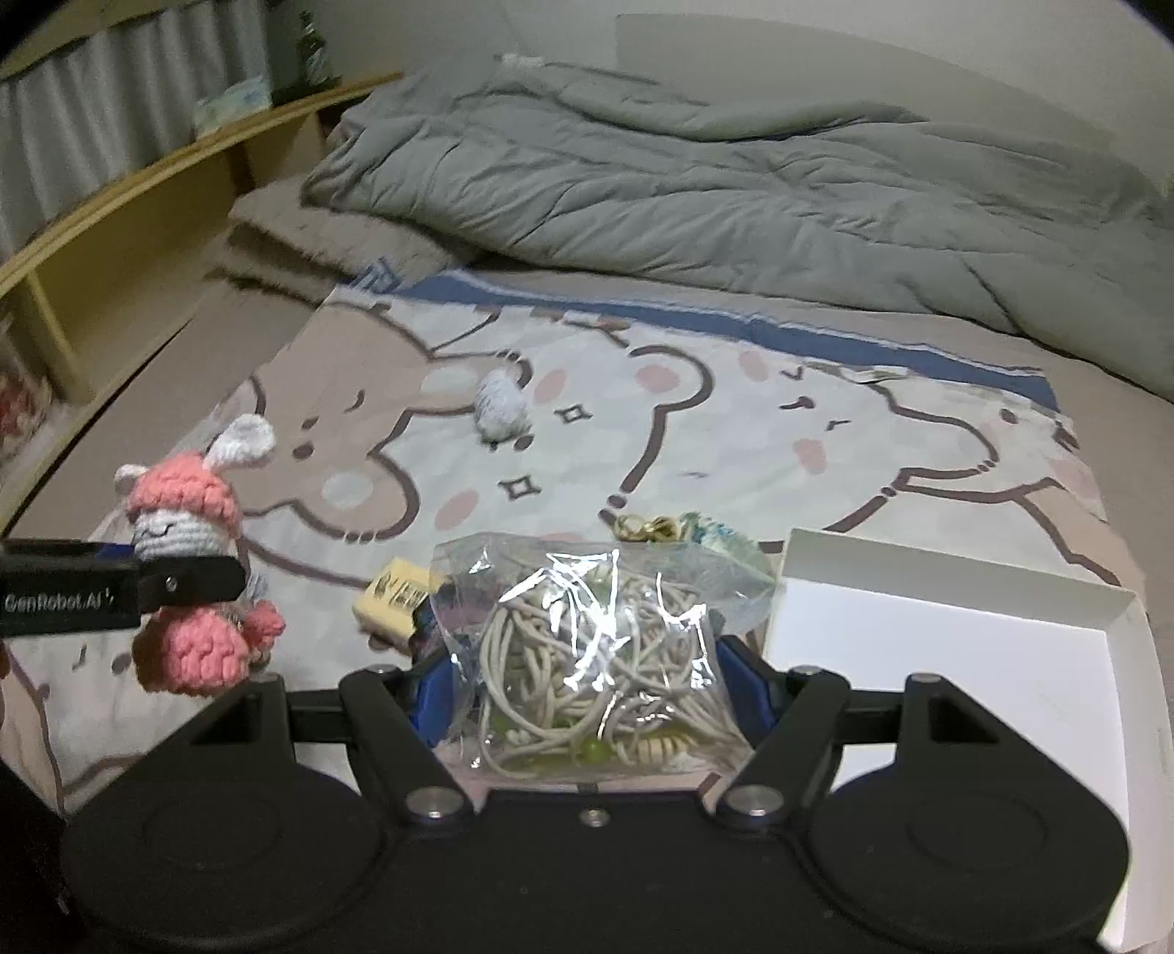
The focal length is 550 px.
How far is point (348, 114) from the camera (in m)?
0.64
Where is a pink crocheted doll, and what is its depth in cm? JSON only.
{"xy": [181, 508], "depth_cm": 16.4}
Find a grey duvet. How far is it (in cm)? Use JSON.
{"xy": [870, 207], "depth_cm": 64.0}
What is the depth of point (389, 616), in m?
0.34
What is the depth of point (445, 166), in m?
0.67
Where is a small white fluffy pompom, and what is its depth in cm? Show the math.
Position in the image: (499, 405)
Edges: (474, 413), (525, 396)
Apparent span = √((525 - 474)² + (413 - 396)²) = 54 px
True span ≈ 4.8 cm
Depth = focal length × true span / apparent span = 550 × 4.8 / 54 = 48.9 cm
